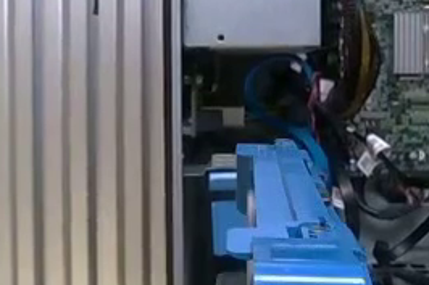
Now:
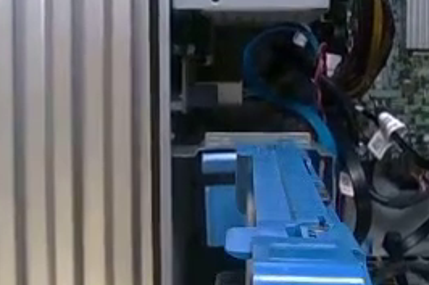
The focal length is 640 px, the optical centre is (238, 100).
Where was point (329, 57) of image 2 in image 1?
[323, 82]
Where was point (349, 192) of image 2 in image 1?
[340, 205]
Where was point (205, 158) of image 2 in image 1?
[212, 177]
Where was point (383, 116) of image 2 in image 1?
[370, 138]
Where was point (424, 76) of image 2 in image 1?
[411, 98]
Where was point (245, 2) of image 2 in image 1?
[247, 41]
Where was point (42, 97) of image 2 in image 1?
[60, 117]
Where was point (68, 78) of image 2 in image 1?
[84, 100]
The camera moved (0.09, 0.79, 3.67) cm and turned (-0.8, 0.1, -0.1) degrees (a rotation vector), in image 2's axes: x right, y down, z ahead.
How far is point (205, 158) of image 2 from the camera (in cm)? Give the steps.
In image 1: (212, 177)
Lens distortion: small
Corrected for the turn = (212, 177) rotated by (0.8, -0.1, 0.1) degrees = (211, 168)
Disparity in y = 168 - 158 = 10 px
Pixels from centre = 168 - 100 = 68 px
Depth = (focal length * move down - pixels from centre * move ahead) / disparity = (640 * 0.79 - 68 * 3.67) / 10 = (505.6 - 249.56) / 10 = 256.04 / 10 = 25.6 cm
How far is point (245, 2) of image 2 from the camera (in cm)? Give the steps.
In image 1: (247, 41)
Lens distortion: small
Corrected for the turn = (247, 41) rotated by (0.8, -0.1, 0.1) degrees = (246, 32)
Disparity in y = 32 - 2 = 30 px
Pixels from centre = 32 - 100 = -68 px
Depth = (focal length * move down - pixels from centre * move ahead) / disparity = (640 * 0.79 - (-68) * 3.67) / 30 = (505.6 - (-249.56)) / 30 = 755.16 / 30 = 25.2 cm
